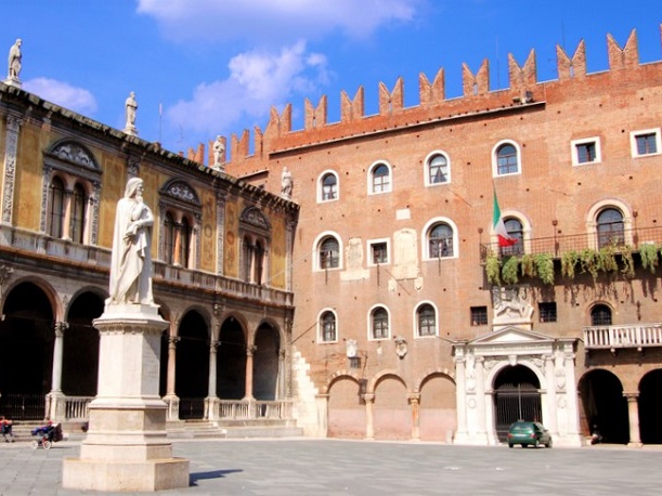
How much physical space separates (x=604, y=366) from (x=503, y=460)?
31.4ft

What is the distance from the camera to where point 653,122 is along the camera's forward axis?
2748 centimetres

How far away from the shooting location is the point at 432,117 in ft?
101

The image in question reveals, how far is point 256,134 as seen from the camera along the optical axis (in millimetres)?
34745

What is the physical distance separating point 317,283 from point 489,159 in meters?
7.88

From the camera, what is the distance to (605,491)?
11370mm

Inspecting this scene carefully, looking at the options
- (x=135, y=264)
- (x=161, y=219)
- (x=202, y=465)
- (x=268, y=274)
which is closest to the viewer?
(x=135, y=264)

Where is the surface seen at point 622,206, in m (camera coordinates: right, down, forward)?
(9.41, -1.35, 27.47)

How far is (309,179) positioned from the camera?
109 feet

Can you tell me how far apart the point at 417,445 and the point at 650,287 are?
8.77 metres

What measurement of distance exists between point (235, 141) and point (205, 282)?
932cm

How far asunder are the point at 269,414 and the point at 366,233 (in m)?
7.57

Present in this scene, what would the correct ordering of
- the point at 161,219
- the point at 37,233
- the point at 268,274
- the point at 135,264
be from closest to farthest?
the point at 135,264
the point at 37,233
the point at 161,219
the point at 268,274

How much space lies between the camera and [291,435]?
3036 cm

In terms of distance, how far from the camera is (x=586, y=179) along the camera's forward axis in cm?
2820

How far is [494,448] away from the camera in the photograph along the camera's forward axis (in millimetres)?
24306

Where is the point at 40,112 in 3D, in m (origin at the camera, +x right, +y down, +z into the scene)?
(-7.91, -3.71, 22.51)

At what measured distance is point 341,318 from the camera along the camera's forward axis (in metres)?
31.3

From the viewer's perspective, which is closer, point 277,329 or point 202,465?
point 202,465

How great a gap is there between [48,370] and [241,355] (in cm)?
885

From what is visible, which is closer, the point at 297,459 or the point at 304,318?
the point at 297,459

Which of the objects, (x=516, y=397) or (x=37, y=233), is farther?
(x=516, y=397)

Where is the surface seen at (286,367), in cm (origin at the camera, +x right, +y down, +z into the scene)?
(-169, 455, 3177)
